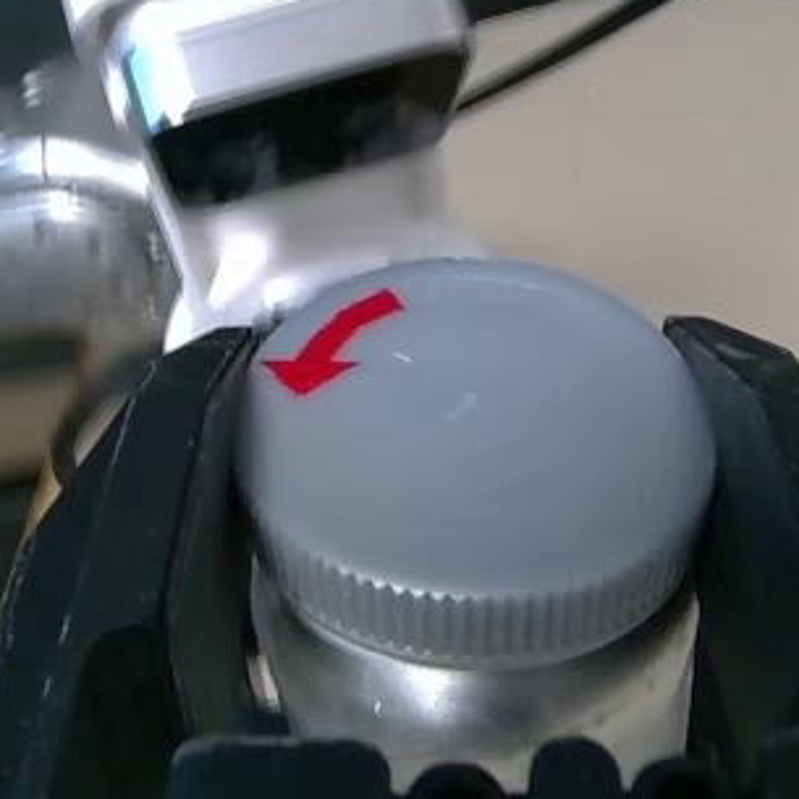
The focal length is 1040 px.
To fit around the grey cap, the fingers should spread 4.7 cm.
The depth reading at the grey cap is 10.3 cm.
